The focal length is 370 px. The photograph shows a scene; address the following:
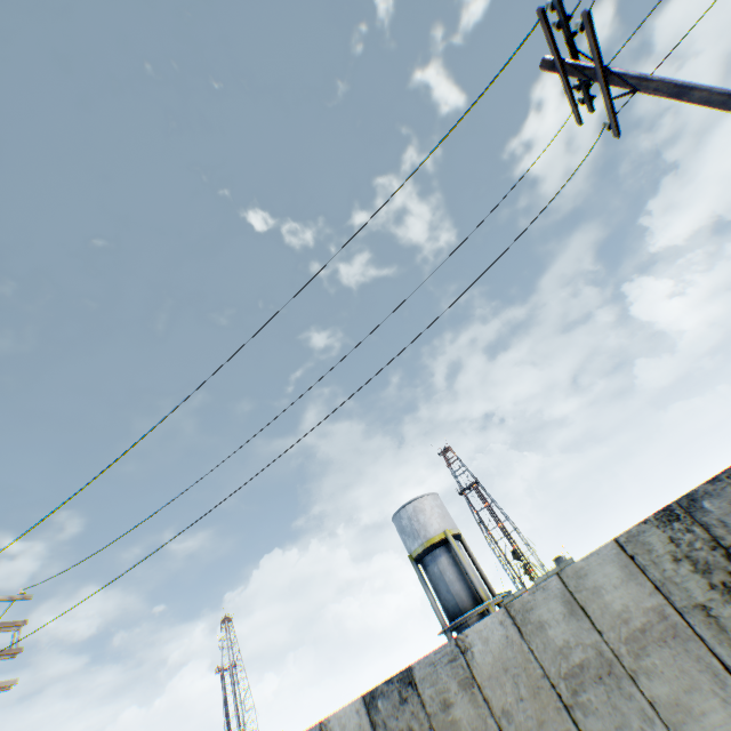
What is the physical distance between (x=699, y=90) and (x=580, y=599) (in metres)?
8.02

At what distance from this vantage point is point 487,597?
2261 centimetres

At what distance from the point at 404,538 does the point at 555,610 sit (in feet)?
69.8

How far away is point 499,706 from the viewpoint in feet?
21.6

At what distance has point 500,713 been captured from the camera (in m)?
6.54

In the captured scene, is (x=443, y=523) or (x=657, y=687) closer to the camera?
(x=657, y=687)

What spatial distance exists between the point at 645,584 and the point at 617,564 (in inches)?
17.6

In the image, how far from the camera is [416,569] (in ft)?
82.8

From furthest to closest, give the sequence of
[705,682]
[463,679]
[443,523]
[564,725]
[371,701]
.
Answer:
[443,523], [371,701], [463,679], [564,725], [705,682]

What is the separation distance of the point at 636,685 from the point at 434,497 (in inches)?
874

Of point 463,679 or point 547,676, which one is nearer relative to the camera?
point 547,676

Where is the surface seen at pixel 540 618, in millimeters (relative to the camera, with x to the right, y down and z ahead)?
(3262, 4707, 6801)

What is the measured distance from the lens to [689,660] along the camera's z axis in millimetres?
5668

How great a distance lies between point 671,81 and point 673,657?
855 cm

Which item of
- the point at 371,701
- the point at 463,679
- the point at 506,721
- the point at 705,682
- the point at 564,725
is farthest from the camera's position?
the point at 371,701

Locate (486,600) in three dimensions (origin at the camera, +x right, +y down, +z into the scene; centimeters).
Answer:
(741, 1443, 2247)

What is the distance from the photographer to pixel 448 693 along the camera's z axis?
23.1 ft

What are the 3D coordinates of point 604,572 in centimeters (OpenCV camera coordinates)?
(432, 374, 660)

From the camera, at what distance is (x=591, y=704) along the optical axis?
6.02 m

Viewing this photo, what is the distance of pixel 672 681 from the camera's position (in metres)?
5.67

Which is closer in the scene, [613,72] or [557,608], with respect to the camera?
[613,72]

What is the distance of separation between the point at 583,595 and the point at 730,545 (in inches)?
96.3

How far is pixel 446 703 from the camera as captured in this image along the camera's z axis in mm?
7004
